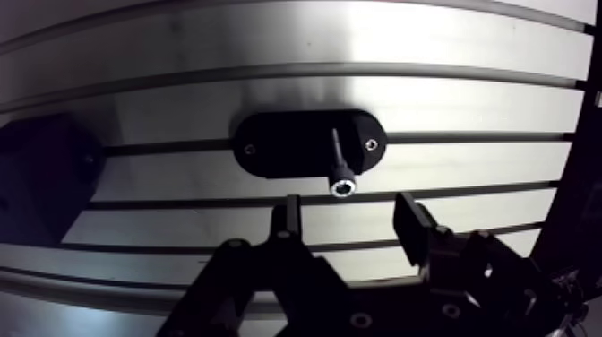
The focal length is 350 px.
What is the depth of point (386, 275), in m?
0.306
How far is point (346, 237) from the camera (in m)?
0.280
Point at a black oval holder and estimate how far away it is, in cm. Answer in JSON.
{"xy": [309, 143], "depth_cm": 22.3}
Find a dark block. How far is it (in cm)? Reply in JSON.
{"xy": [41, 179], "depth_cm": 18.5}
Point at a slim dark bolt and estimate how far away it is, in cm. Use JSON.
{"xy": [340, 170], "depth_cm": 19.4}
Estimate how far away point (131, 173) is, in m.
0.249
